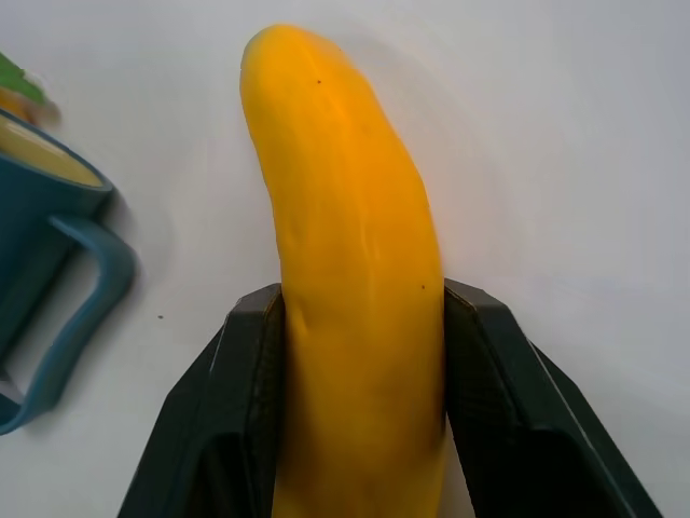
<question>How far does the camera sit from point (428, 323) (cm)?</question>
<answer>8 centimeters</answer>
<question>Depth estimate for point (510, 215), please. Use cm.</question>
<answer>10 centimeters</answer>
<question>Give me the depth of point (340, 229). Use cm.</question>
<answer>8 centimeters</answer>
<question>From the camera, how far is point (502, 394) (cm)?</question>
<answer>6 centimeters</answer>
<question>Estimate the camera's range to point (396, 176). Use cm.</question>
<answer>8 centimeters</answer>
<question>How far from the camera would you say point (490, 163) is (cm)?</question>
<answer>11 centimeters</answer>
